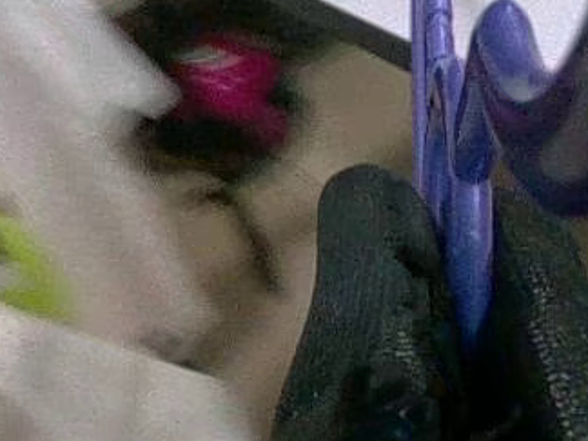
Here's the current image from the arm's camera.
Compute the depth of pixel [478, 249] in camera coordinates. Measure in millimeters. 71
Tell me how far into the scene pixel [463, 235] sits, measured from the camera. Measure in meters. 0.072
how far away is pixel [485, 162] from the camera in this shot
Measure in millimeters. 71
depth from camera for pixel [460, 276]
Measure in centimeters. 7.1
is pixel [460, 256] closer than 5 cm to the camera No
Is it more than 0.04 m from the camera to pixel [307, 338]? Yes
